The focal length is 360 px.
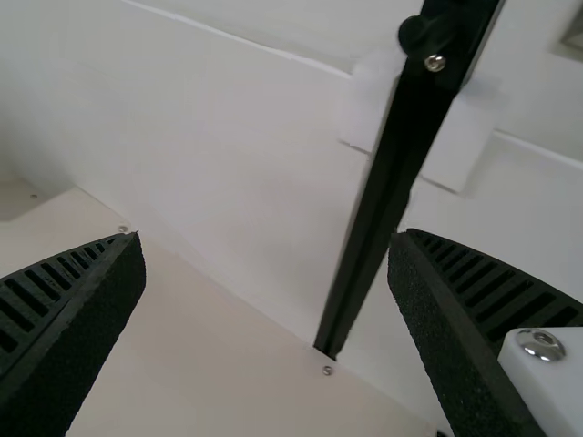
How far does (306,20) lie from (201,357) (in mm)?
441

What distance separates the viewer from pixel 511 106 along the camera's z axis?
22.4cm

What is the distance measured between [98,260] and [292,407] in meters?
0.448

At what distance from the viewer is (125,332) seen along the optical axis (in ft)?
1.701

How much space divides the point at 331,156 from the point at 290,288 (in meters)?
0.221

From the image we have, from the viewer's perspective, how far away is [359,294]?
0.399 metres

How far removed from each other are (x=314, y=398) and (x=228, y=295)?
203mm

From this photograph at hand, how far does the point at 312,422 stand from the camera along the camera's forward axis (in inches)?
18.10

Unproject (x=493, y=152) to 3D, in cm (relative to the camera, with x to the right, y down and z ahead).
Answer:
(13.3, -4.3, 23.4)

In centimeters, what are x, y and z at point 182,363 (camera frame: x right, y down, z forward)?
(-15.2, 20.3, 49.5)

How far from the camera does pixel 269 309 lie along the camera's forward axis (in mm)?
545

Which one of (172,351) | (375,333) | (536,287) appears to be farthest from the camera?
(172,351)

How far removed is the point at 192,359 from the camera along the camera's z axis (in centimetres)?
50.1

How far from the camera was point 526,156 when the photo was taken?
0.226 metres

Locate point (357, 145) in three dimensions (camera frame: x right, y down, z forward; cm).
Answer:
(5.2, -5.8, 28.5)

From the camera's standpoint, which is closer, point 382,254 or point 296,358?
point 382,254

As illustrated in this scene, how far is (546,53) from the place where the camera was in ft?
0.671

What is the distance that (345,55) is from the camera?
279mm

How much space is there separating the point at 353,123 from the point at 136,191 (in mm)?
427

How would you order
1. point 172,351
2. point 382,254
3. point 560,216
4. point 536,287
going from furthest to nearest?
point 172,351 > point 382,254 > point 560,216 > point 536,287

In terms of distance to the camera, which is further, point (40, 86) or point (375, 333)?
point (40, 86)

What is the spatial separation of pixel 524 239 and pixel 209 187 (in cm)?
33.9

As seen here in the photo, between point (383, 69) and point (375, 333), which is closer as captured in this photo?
point (383, 69)
